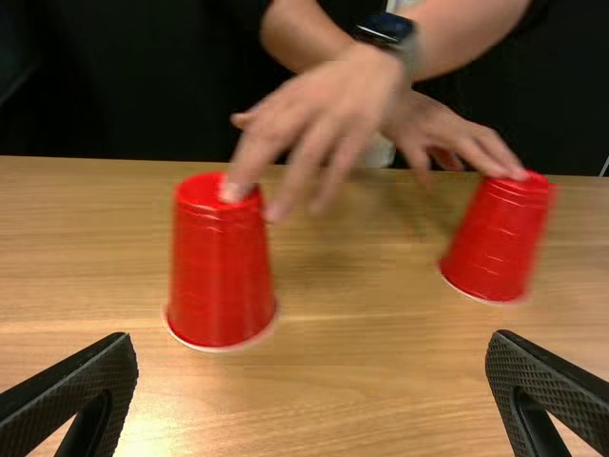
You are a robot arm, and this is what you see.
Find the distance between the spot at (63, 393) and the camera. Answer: 6.2 centimetres
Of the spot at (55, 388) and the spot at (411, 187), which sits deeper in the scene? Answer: the spot at (411, 187)
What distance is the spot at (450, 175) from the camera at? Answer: 64.7 centimetres
